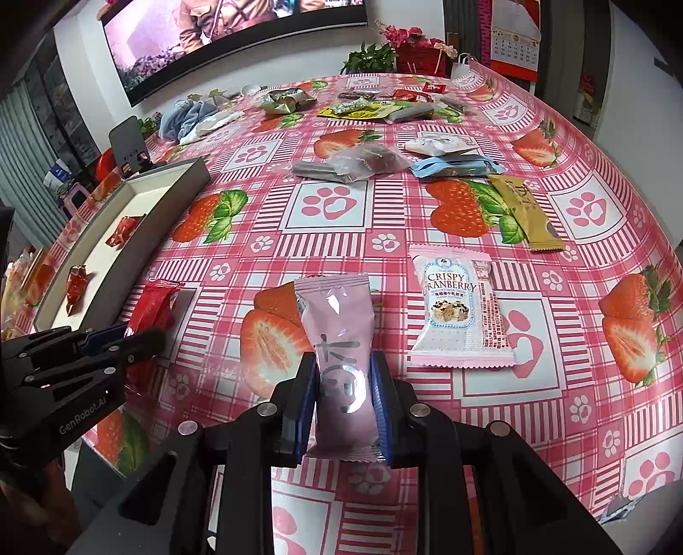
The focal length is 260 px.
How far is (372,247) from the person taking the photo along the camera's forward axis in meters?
0.18

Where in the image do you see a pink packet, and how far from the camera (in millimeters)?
[342, 350], 115 millimeters

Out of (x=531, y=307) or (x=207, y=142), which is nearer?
(x=531, y=307)

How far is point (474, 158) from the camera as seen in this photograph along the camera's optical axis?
209 mm

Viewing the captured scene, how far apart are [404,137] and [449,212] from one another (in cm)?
14.8

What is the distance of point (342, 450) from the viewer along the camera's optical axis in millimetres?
95

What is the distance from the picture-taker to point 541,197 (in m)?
0.19

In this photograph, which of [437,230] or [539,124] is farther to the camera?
[539,124]

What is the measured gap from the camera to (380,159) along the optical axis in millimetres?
216

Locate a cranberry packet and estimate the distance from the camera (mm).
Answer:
(461,312), 128 mm

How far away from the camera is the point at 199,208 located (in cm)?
24.9

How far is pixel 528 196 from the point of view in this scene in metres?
0.17

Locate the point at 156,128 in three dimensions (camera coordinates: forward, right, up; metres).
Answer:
(1.458, -1.563, 1.371)

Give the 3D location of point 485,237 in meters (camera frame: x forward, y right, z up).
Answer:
(0.176, 0.107, 0.042)

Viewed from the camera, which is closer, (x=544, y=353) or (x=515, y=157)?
(x=544, y=353)

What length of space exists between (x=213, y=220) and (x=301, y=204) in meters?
0.09

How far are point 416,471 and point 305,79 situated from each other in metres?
1.85

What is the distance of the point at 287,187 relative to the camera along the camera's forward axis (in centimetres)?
24.0

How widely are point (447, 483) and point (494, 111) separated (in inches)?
19.28
